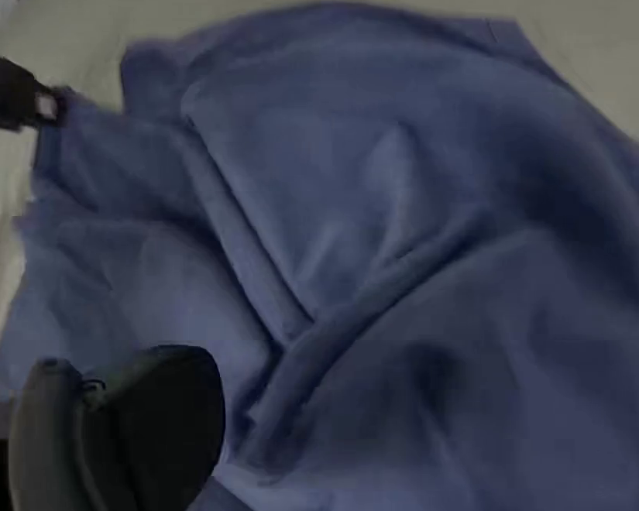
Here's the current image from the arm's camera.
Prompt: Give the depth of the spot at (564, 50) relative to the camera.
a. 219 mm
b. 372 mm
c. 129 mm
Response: a. 219 mm

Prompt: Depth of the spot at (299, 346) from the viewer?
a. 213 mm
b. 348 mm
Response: a. 213 mm

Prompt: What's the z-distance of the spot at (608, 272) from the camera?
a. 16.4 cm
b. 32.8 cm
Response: a. 16.4 cm

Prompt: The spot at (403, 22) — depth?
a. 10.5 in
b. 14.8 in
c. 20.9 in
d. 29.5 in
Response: a. 10.5 in

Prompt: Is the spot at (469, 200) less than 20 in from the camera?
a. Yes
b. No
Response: a. Yes

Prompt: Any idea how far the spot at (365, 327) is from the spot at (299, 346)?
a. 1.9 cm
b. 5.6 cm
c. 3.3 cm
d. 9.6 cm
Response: c. 3.3 cm

